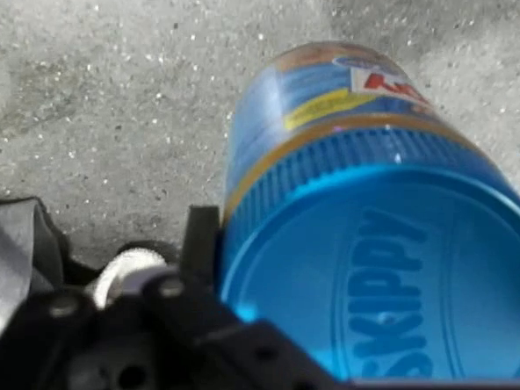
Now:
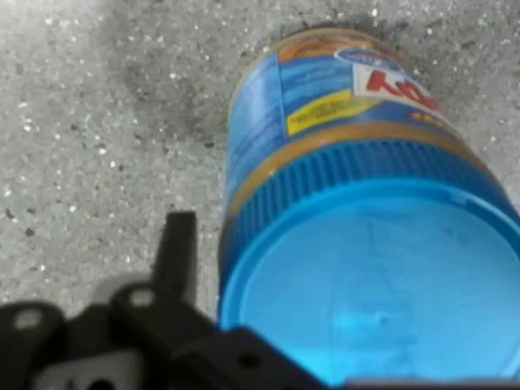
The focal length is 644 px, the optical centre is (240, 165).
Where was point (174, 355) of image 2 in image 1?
on the gripper
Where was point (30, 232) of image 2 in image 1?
hidden
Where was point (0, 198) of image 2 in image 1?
hidden
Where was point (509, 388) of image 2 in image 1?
on the gripper
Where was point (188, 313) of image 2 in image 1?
on the gripper
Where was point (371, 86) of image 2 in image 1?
moved
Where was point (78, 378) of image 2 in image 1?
on the gripper
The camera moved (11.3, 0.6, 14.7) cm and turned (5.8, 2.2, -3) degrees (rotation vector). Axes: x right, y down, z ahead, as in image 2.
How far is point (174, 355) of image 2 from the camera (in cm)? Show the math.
In image 1: it moves with the camera, so can't triangulate
Estimated depth ≈ 9.4 cm
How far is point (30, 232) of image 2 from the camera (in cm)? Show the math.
In image 1: hidden, so can't triangulate
Estimated depth ≈ 27.5 cm
